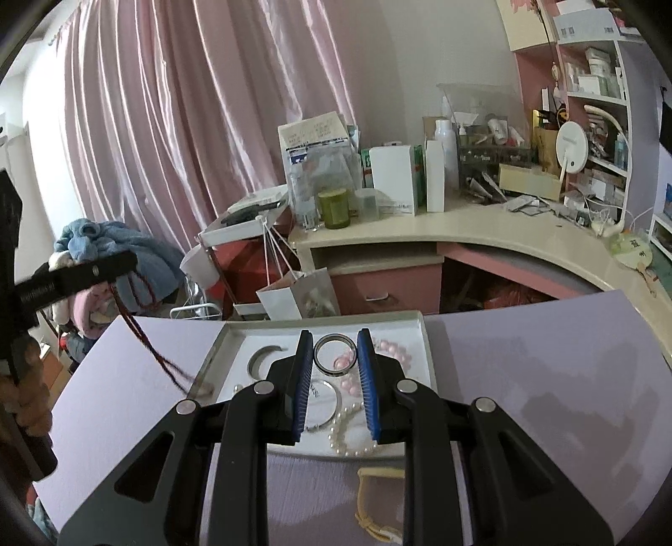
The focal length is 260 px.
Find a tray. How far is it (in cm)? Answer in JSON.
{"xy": [239, 340], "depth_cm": 37.9}
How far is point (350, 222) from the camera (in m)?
0.69
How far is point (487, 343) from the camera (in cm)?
28.3
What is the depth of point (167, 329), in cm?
43.7
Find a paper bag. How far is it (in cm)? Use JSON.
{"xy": [299, 294], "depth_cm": 63.9}
